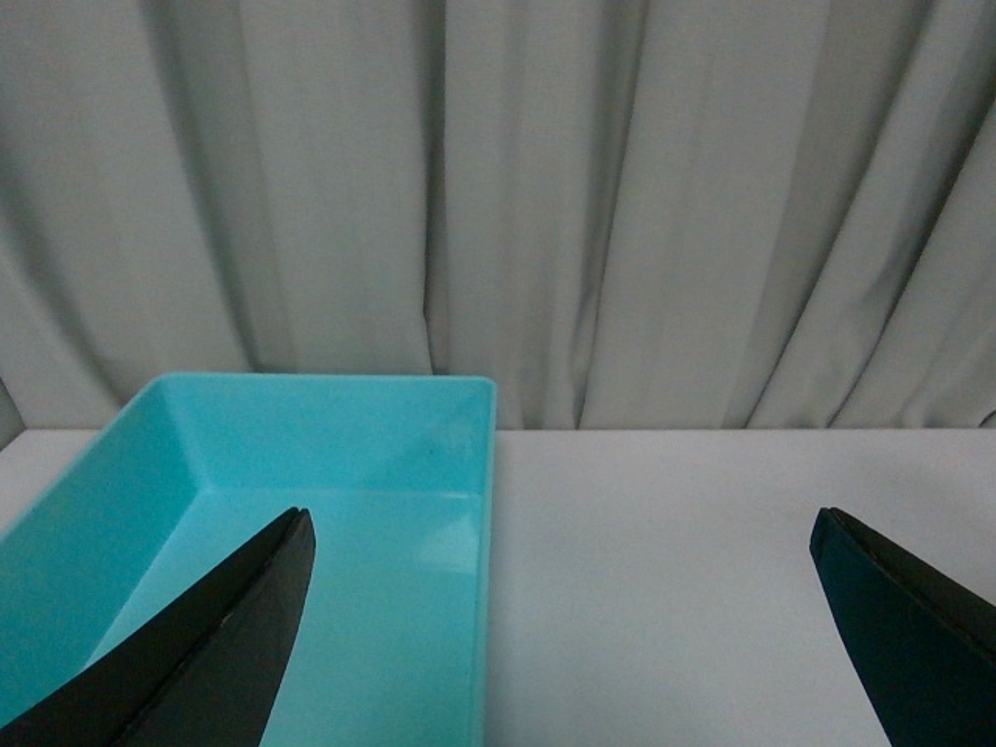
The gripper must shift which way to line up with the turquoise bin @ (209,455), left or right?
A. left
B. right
A.

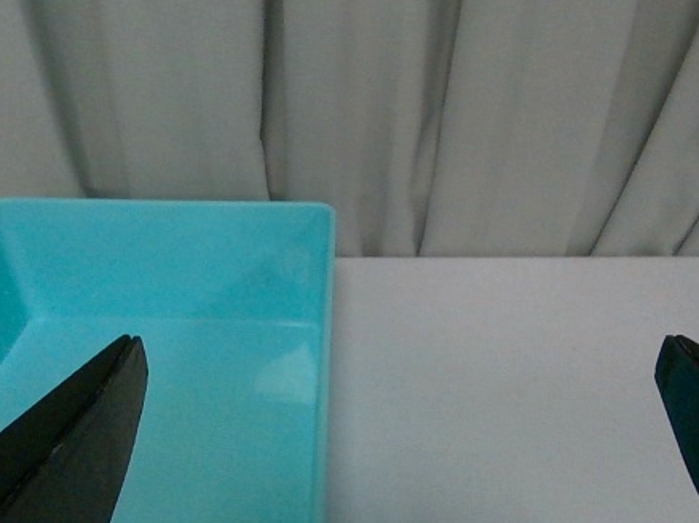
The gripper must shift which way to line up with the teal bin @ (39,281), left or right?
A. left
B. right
A.

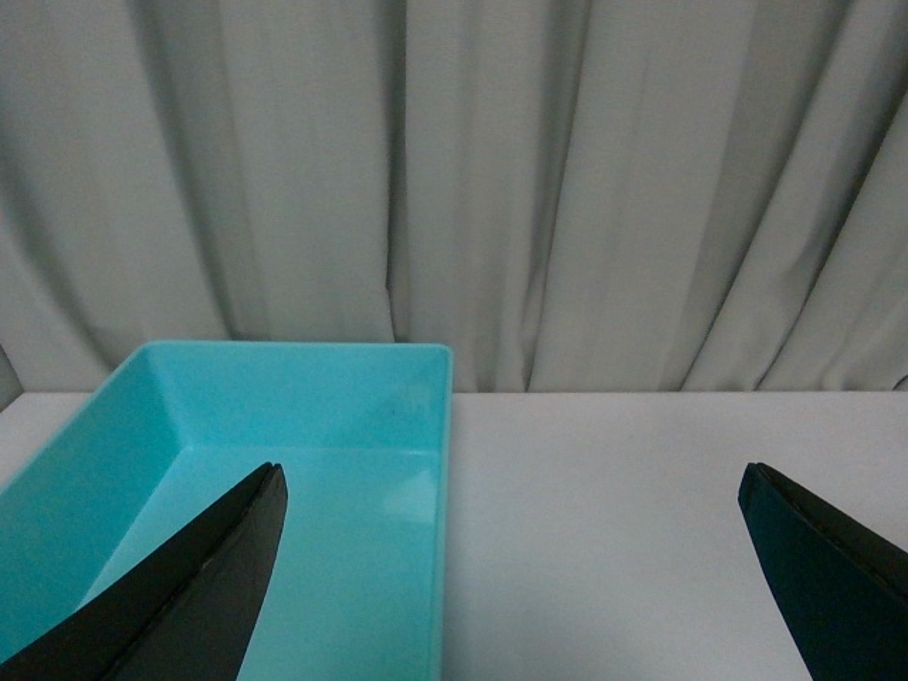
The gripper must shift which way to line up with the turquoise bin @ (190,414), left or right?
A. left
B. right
A.

